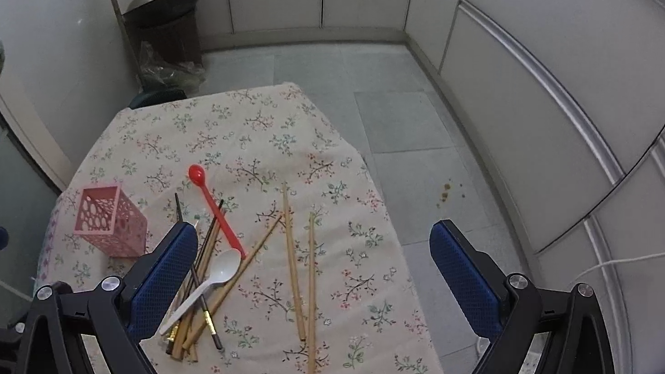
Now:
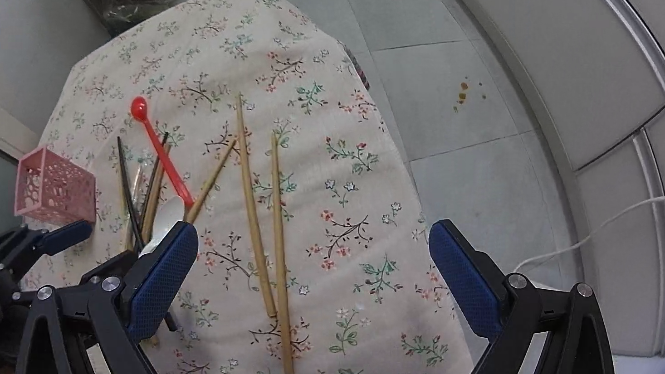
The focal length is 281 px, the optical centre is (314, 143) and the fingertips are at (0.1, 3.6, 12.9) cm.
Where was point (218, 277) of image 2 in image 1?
[261, 311]
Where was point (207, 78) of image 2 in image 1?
[260, 164]
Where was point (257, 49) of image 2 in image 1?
[300, 149]
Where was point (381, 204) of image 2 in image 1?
[383, 267]
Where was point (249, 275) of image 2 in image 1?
[287, 310]
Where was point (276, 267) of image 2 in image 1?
[308, 305]
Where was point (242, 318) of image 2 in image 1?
[278, 341]
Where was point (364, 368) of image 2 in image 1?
out of view
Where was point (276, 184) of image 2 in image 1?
[311, 249]
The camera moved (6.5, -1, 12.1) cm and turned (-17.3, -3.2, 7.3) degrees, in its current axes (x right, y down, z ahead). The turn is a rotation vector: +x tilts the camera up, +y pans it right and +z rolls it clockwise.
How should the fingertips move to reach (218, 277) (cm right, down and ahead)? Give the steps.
Match in image 1: (261, 311)
Lens distortion: too large to triangulate
Depth: about 23.3 cm
Right of the camera: about -9.1 cm
Down from the camera: about 12.8 cm
From the fingertips = (right, down, depth) - fingertips = (-9.1, 12.8, 23.3) - (0.1, 3.6, 12.9) = (-9.2, 9.2, 10.4) cm
Is that point where the fingertips would close? no
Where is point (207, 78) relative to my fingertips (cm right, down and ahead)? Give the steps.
Match in image 1: (260, 164)
Lens distortion: too large to triangulate
Depth: about 32.0 cm
Right of the camera: about -13.1 cm
Down from the camera: about -8.0 cm
From the fingertips = (right, down, depth) - fingertips = (-13.1, -8.0, 32.0) - (0.1, 3.6, 12.9) = (-13.2, -11.6, 19.1) cm
Is that point where the fingertips would close? no
